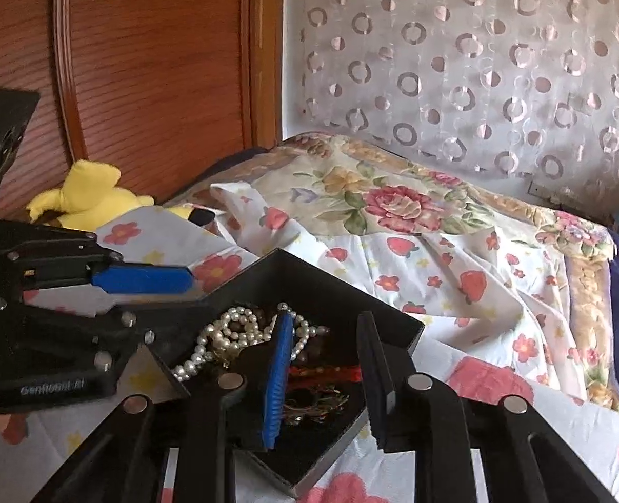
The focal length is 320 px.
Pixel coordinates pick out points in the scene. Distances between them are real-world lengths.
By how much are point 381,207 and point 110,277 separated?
859 mm

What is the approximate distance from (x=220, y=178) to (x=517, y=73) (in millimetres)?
1601

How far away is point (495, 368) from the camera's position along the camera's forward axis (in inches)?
8.43

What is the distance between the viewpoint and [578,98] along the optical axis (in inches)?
42.54

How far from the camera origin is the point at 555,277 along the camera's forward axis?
2.207 ft

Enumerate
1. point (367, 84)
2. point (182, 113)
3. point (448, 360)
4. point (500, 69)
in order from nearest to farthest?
point (448, 360), point (182, 113), point (500, 69), point (367, 84)

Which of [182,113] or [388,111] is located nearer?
[182,113]

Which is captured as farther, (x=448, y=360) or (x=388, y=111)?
(x=388, y=111)

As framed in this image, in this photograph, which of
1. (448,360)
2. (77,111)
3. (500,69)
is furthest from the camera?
(500,69)

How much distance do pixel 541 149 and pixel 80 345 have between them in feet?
6.546

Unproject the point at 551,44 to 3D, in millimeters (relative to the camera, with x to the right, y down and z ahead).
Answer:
(1260, -1087, 1018)

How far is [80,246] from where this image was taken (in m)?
0.147

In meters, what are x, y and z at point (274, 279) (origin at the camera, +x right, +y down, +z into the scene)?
(-0.028, 0.023, 0.252)

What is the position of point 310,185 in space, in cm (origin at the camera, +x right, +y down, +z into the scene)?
(0.3, -21.2, 100.9)

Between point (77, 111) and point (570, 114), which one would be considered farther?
point (570, 114)

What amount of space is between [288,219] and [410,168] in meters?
0.698

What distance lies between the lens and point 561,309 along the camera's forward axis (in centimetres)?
54.7

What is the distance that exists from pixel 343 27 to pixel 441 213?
1462 millimetres

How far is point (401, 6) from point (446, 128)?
0.795 metres

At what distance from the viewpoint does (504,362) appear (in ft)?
1.396

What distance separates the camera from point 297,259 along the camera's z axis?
23.7cm

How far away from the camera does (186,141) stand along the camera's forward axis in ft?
3.250

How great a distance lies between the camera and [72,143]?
62.3 centimetres
